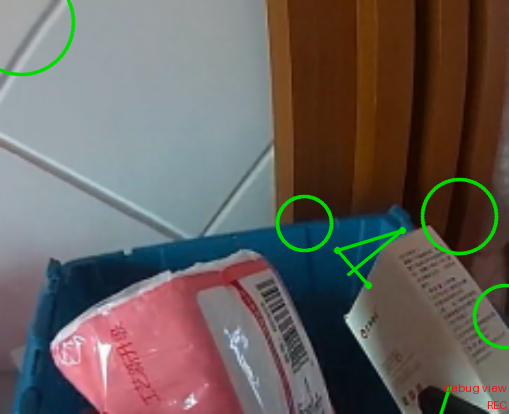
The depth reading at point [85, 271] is 0.433 m.
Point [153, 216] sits 0.654 m from the camera.
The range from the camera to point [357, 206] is 0.691 m.
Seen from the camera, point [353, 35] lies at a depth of 0.582 m.
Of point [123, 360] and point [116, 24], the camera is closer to point [123, 360].
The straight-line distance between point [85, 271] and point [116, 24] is 0.323 m.
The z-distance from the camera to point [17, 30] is 0.447 m.
